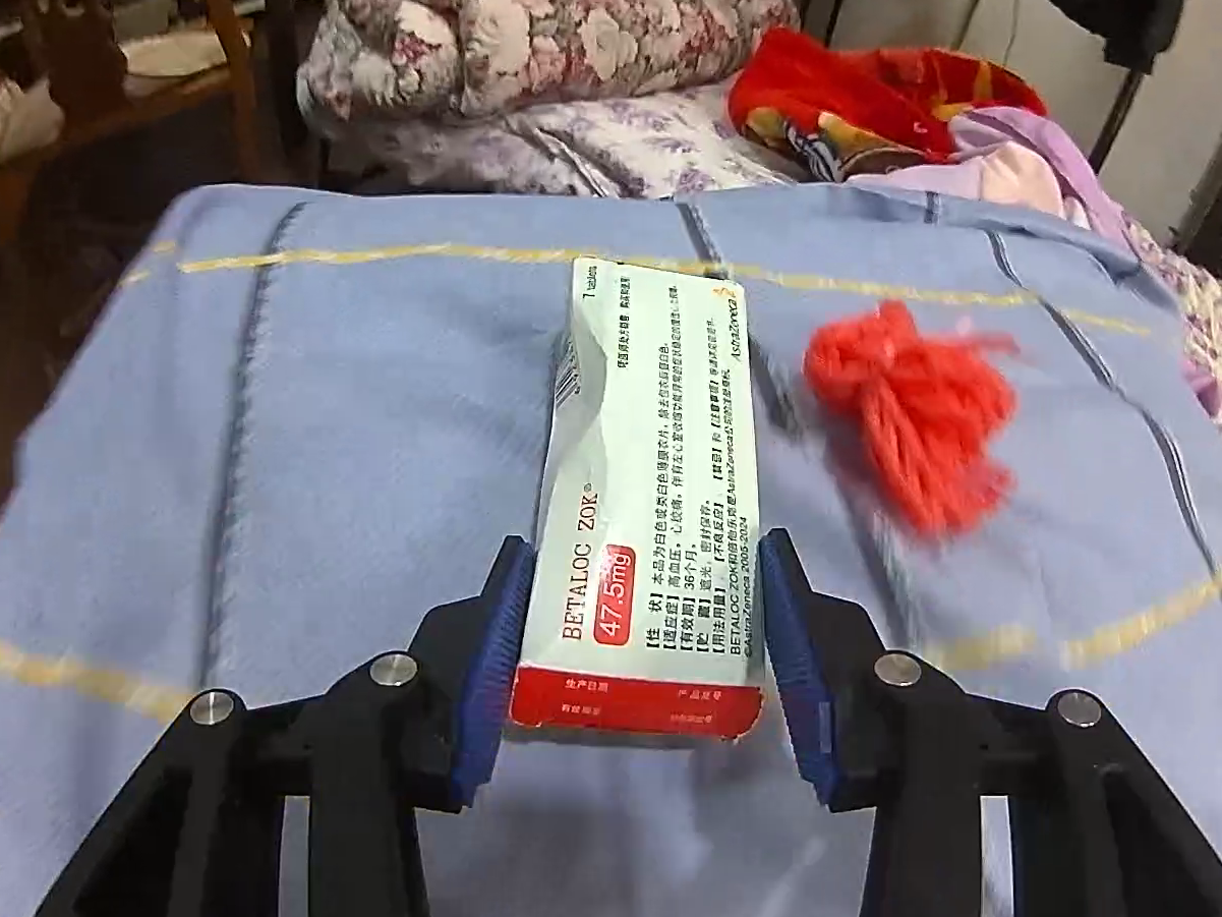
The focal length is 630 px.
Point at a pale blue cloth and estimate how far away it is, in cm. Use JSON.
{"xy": [359, 454], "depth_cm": 14.7}
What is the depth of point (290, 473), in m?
0.140
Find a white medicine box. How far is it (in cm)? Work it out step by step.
Position in the image: (646, 514)
Edges: (545, 490), (759, 522)
Apparent size = √((759 − 545)² + (522 − 490)²) = 216 px
Real size ≈ 4.2 cm
Distance from the camera = focal length × real size / apparent size = 630 × 4.2 / 216 = 12.2 cm
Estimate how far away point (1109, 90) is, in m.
0.887
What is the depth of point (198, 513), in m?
0.126
